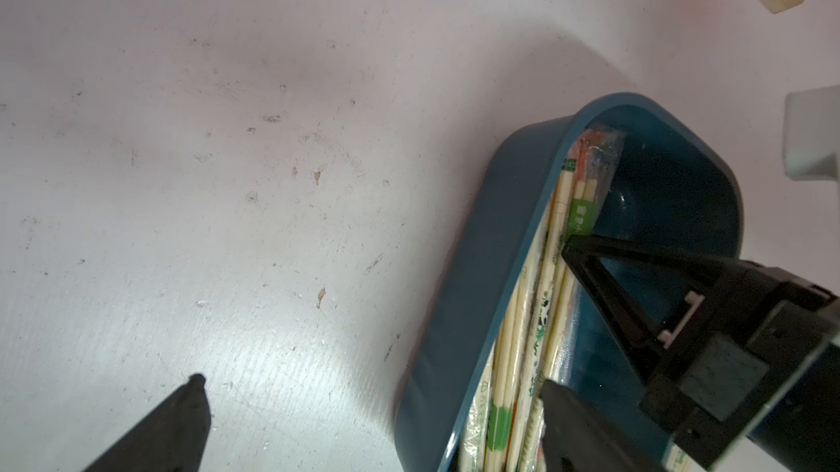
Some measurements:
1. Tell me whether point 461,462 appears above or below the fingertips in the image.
below
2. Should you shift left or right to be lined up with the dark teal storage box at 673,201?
right
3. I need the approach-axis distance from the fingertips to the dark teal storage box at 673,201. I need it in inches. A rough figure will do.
6
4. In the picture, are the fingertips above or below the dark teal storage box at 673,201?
below
